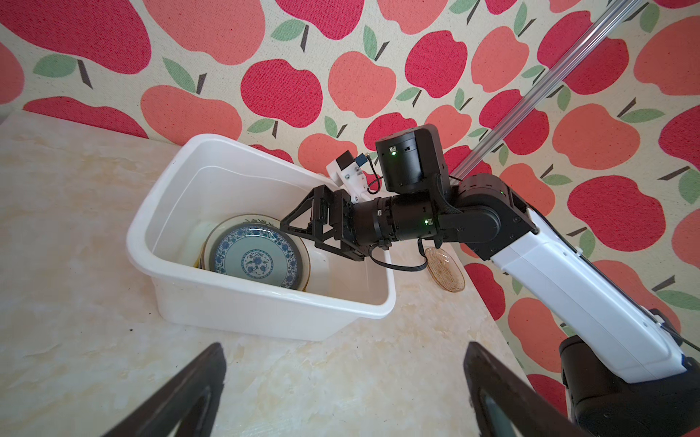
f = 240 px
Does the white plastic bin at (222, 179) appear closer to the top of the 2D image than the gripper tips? Yes.
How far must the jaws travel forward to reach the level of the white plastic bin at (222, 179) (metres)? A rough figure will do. ~0.34 m.
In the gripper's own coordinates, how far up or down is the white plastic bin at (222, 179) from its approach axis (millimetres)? 52 mm down.
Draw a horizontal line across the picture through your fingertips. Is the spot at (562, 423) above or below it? Below.
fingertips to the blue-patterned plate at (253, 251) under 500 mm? Yes.
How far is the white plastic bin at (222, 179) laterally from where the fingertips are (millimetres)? 206 mm to the left.
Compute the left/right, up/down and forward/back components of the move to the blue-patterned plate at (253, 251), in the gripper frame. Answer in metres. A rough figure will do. 0.16 m to the left; 0.17 m down; 0.31 m forward.
